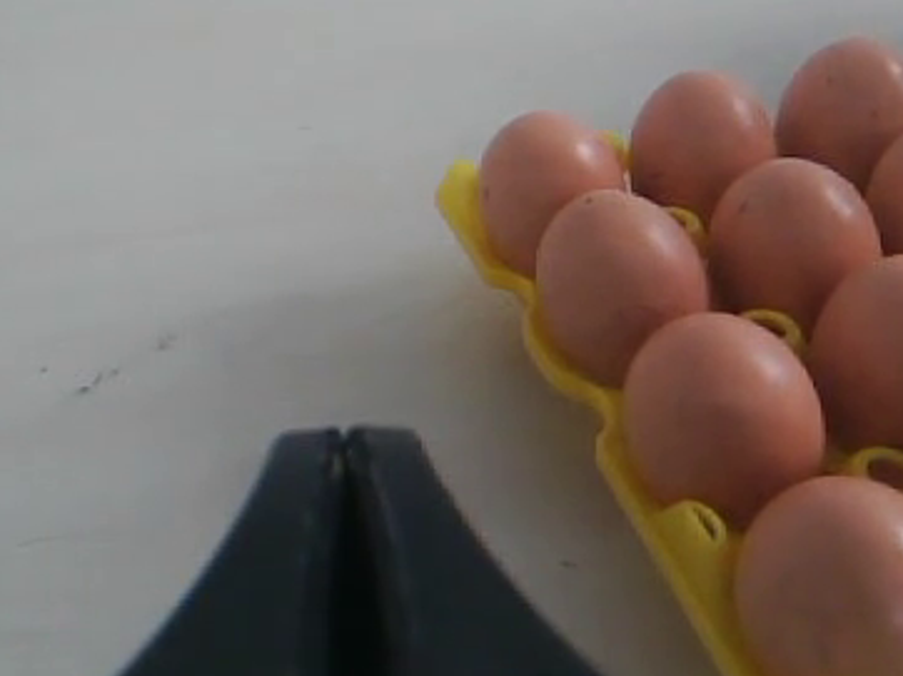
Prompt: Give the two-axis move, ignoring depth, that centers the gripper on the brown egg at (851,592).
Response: Right: 92mm, then down: 73mm

